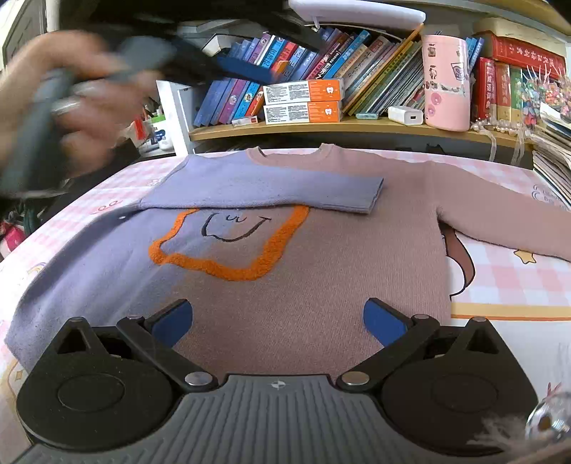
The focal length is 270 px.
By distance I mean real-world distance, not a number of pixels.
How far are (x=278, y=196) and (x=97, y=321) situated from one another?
0.211m

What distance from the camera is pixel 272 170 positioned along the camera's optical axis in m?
0.347

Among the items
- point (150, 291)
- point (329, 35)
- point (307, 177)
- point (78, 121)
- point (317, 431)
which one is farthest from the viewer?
point (329, 35)

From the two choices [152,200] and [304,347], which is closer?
[304,347]

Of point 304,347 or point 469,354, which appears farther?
point 304,347

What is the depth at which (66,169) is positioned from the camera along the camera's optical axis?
0.100m

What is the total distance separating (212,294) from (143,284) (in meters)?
0.067

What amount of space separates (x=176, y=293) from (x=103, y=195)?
0.414m

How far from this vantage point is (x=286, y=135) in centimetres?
51.2

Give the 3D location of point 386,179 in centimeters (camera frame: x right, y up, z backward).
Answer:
(12.8, 6.8, -28.8)

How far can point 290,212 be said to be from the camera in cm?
25.8

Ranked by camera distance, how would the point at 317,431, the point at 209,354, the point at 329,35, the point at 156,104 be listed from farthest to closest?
1. the point at 156,104
2. the point at 329,35
3. the point at 209,354
4. the point at 317,431

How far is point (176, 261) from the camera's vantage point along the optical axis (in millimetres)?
216

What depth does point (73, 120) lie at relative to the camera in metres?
0.095

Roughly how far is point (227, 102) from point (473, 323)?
0.606 metres

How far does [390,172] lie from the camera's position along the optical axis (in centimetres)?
30.0

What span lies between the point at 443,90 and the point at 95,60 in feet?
1.445

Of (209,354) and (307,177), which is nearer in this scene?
(209,354)

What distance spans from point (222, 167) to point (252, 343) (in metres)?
0.301

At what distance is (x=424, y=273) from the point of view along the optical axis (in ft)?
0.555

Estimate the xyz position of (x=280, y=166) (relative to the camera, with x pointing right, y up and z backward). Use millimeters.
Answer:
(5, 100, -364)

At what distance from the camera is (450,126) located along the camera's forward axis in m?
0.338

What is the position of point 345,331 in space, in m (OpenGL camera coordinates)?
(0.039, -0.053, -0.141)
